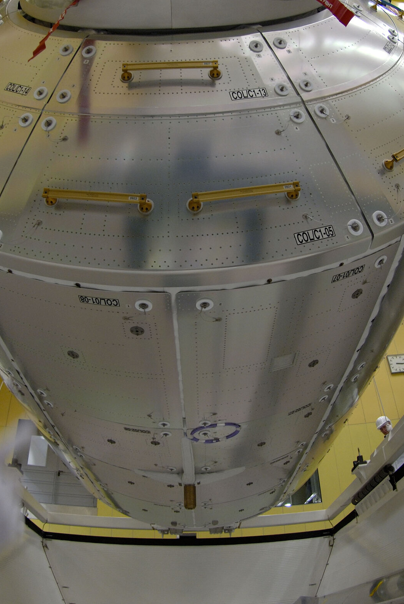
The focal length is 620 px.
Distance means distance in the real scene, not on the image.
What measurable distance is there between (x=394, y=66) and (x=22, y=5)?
275 centimetres

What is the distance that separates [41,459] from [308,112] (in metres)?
9.19

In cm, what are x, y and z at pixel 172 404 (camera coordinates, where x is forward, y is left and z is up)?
(412, 20, -66)

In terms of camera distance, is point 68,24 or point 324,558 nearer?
point 68,24

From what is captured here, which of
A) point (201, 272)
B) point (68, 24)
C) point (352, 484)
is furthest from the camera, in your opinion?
point (352, 484)

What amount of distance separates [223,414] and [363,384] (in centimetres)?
144

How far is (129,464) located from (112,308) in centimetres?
193

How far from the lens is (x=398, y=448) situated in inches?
259

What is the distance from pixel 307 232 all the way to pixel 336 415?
2308 millimetres

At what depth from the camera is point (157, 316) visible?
349 cm

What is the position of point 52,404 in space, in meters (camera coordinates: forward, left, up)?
(4.52, 1.08, -0.73)

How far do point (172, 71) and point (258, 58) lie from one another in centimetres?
56

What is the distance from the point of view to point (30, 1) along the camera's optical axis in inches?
167

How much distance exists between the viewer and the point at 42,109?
3.66m

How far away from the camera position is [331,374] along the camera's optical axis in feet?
14.5

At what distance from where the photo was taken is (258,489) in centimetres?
569

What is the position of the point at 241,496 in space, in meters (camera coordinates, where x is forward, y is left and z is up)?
(5.67, -0.35, -1.72)

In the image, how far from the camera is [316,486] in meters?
11.0

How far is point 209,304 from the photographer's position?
135 inches

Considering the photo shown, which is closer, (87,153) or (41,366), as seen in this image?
(87,153)

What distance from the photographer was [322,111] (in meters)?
3.68

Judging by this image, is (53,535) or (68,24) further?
(53,535)

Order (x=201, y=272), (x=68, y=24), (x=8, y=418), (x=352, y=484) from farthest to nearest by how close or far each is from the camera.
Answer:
(x=8, y=418)
(x=352, y=484)
(x=68, y=24)
(x=201, y=272)
